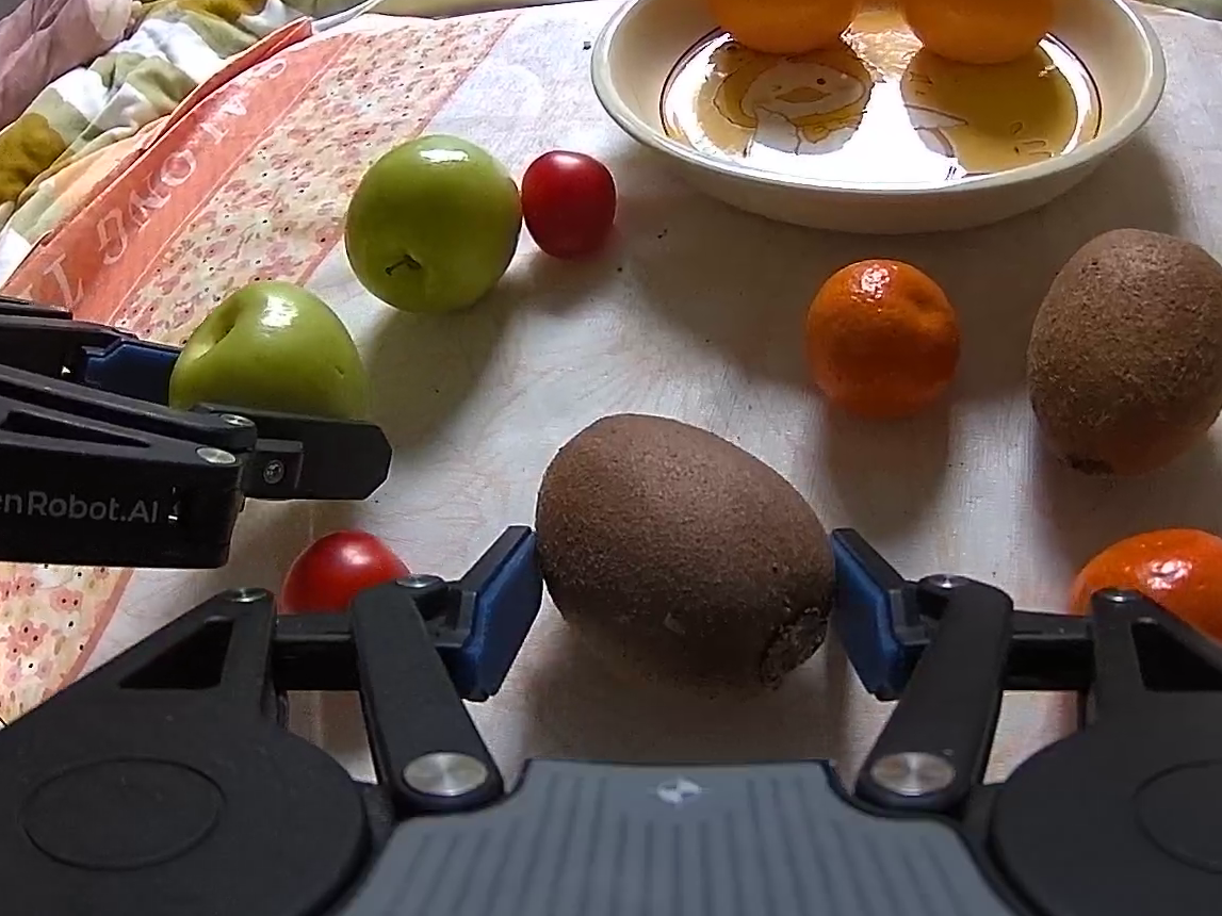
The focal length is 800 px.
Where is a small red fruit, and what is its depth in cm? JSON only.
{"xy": [566, 189], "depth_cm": 24.1}
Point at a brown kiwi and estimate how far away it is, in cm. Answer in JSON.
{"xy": [1140, 323], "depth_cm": 14.9}
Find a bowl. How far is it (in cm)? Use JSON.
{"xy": [867, 135], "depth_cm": 25.8}
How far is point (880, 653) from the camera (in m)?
0.098
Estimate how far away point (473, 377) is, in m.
0.229
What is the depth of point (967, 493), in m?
0.175
